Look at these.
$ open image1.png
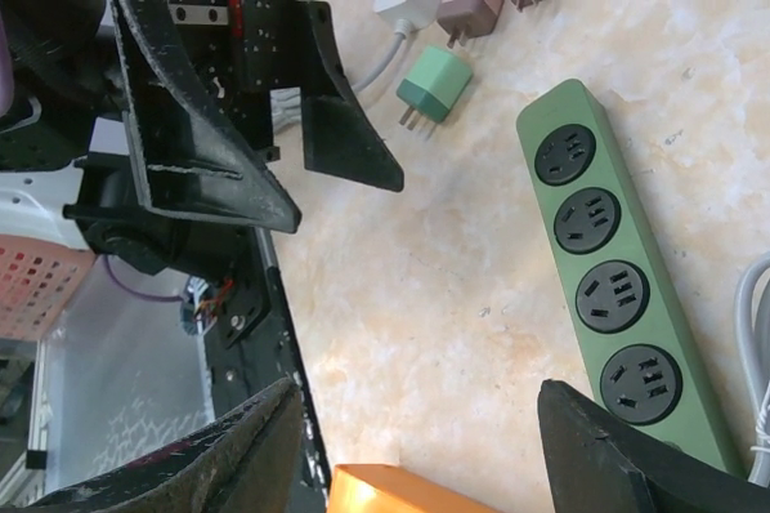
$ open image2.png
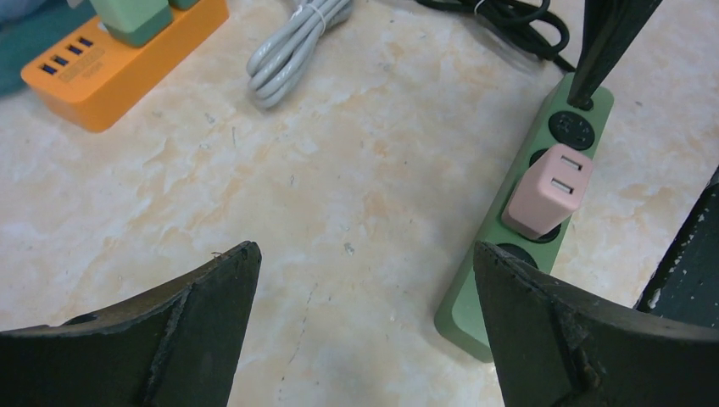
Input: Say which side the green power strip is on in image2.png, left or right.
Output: Right
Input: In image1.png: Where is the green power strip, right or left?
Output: Right
